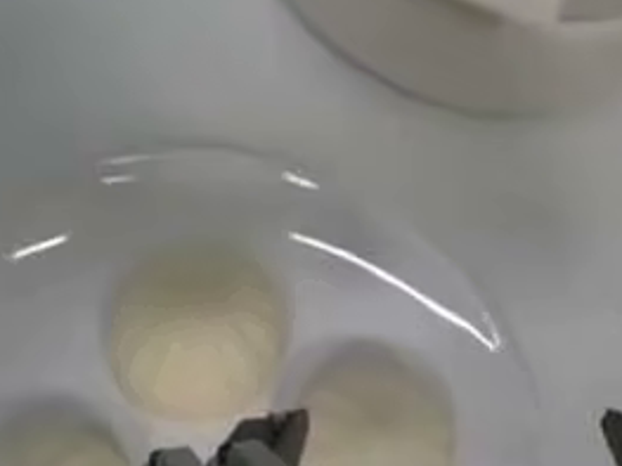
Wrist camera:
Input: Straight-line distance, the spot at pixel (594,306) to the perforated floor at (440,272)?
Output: No perforated floor in view, so I can't say.
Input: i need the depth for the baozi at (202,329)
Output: About 14.8 inches
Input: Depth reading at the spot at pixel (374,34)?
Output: About 16.9 inches
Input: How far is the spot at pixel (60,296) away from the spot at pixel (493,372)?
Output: About 8.0 inches
